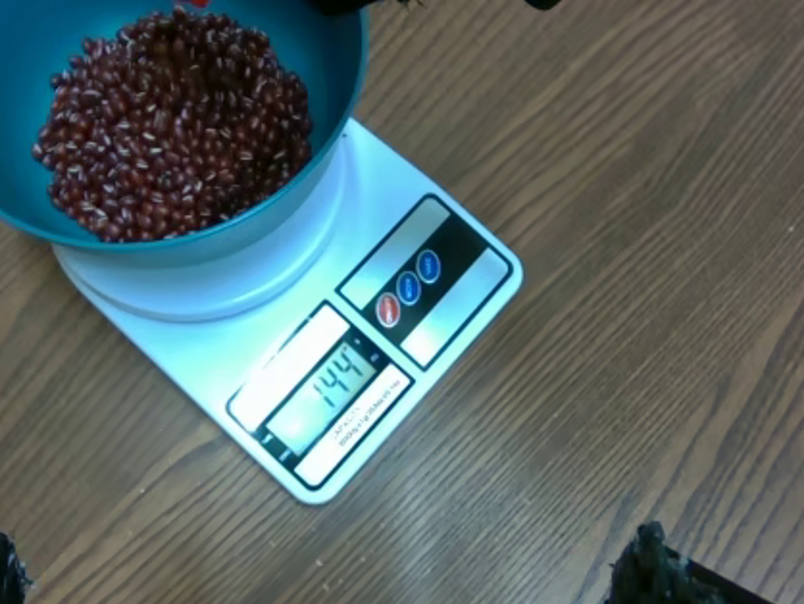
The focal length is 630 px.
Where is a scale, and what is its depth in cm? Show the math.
Location: (308, 333)
Edges: (181, 386), (400, 157)
Apparent size = √((400 − 181)² + (386 − 157)²) = 317 px
Actual size ≈ 15.0 cm
Distance from the camera = focal length × actual size ÷ apparent size = 630 × 15.0 ÷ 317 = 29.8 cm
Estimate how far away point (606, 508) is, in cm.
28.1
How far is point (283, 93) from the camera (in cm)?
28.0
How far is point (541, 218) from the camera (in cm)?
31.6
